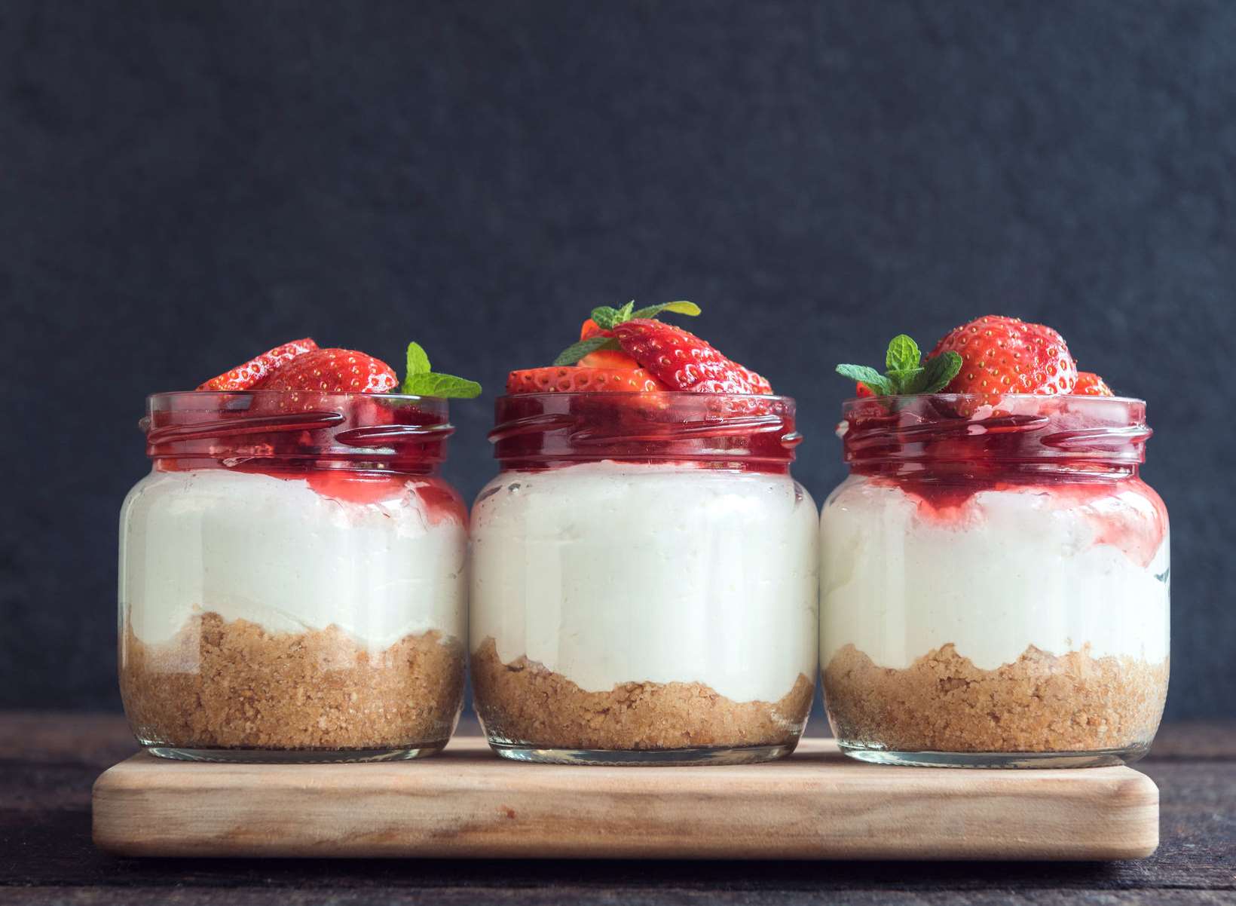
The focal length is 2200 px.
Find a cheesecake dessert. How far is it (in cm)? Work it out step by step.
Pixel: (644, 559)
Endpoints: (640, 310), (644, 763)
Apparent size = sqrt((644 - 640)**2 + (763 - 310)**2) = 453 px
Actual size ~ 9.4 cm
Distance from the camera = focal length * actual size / apparent size = 2200 * 9.4 / 453 = 45.7 cm
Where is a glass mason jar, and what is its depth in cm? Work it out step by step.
Pixel: (995, 585)
Endpoints: (992, 407), (998, 766)
Apparent size = sqrt((998 - 992)**2 + (766 - 407)**2) = 359 px
Actual size ~ 7.5 cm
Distance from the camera = focal length * actual size / apparent size = 2200 * 7.5 / 359 = 46.0 cm
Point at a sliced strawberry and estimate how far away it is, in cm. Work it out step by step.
Pixel: (581, 380)
Endpoints: (507, 380), (664, 384)
Apparent size = sqrt((664 - 507)**2 + (384 - 380)**2) = 157 px
Actual size ~ 3.3 cm
Distance from the camera = focal length * actual size / apparent size = 2200 * 3.3 / 157 = 46.2 cm
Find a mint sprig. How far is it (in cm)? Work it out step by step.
Pixel: (614, 320)
Endpoints: (554, 360), (692, 301)
Apparent size = sqrt((692 - 554)**2 + (360 - 301)**2) = 150 px
Actual size ~ 3.3 cm
Distance from the camera = focal length * actual size / apparent size = 2200 * 3.3 / 150 = 48.4 cm
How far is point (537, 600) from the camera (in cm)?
45.7
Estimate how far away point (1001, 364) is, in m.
0.46
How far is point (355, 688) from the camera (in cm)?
45.5
